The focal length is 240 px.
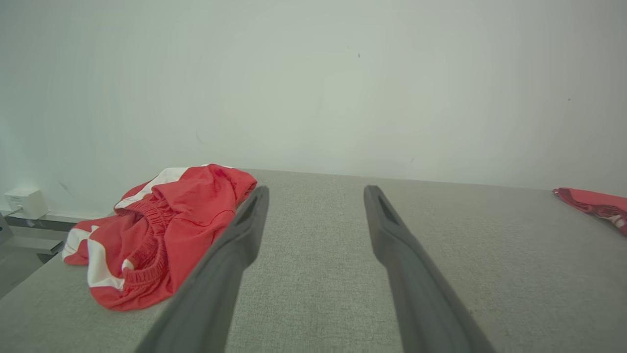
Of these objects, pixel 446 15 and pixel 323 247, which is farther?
pixel 446 15

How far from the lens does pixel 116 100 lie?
1.950 feet

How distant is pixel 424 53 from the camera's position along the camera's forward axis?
547 mm

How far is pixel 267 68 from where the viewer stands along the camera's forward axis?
1.853 ft

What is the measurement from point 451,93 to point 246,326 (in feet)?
2.150

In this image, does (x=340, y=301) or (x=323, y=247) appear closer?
(x=340, y=301)

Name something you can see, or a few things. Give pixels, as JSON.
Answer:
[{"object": "white wall socket", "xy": [24, 202]}]

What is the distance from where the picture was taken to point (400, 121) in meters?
0.611

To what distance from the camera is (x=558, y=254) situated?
300 millimetres

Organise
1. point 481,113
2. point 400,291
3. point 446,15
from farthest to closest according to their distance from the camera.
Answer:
point 481,113 > point 446,15 > point 400,291

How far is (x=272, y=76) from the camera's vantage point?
572mm

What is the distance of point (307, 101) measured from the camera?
0.595 meters

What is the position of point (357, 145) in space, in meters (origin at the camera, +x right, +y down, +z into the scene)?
(0.115, -0.112, 0.638)

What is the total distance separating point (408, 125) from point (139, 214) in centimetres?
60.1

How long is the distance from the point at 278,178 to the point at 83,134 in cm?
62.0

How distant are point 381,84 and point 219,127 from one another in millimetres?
429

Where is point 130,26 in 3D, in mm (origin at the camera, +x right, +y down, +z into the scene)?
(-435, -376, 526)

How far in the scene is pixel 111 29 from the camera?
0.528 meters
